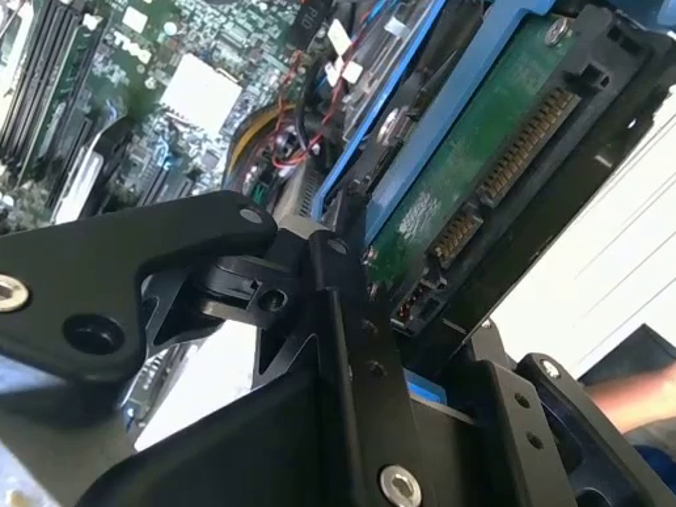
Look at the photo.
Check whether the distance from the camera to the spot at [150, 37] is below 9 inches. No
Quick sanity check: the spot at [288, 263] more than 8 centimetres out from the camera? Yes
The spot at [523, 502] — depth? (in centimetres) 7.4 centimetres
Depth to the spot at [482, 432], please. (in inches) 3.7 inches
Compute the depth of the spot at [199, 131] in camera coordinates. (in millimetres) 406 millimetres
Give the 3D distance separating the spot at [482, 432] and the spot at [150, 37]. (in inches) 14.7 inches
